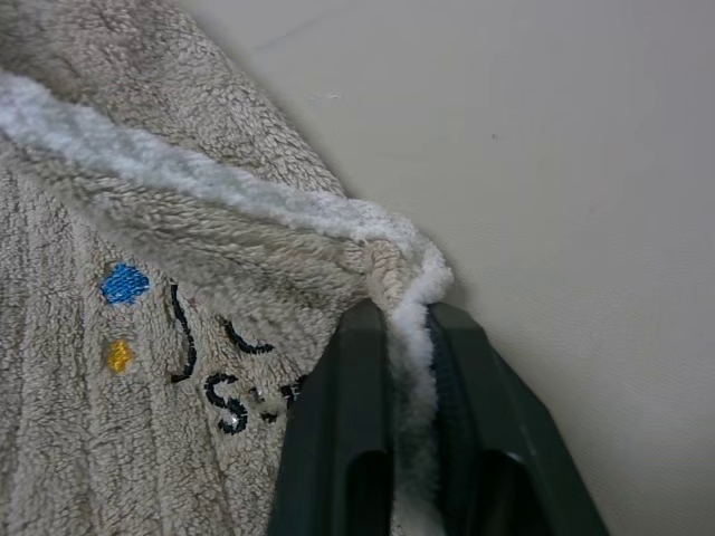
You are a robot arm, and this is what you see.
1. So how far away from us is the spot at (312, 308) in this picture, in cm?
9.6
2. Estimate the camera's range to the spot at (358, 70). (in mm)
129
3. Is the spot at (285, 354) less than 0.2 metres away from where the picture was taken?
Yes.
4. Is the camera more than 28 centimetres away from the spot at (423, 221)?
No.
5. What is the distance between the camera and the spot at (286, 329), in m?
0.096
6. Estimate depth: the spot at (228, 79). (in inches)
4.4
